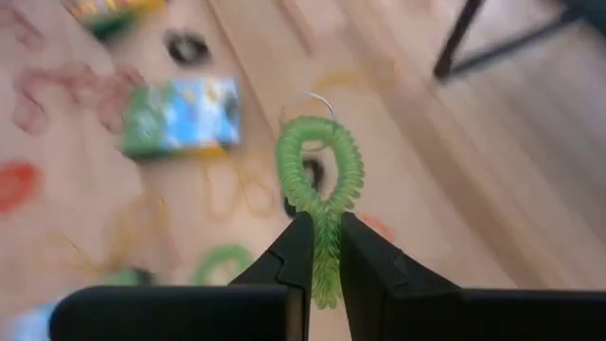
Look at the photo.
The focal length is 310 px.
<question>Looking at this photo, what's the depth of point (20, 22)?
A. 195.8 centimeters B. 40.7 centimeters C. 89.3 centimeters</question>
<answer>B. 40.7 centimeters</answer>
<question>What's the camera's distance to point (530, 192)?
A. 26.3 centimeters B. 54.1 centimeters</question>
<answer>A. 26.3 centimeters</answer>
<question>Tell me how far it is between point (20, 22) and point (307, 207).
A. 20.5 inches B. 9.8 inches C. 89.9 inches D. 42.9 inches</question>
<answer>A. 20.5 inches</answer>
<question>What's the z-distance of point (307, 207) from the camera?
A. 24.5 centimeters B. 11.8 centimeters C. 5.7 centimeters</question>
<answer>B. 11.8 centimeters</answer>
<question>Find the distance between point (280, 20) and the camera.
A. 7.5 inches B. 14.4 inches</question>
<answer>B. 14.4 inches</answer>
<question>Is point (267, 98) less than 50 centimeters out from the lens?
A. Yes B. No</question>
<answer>A. Yes</answer>
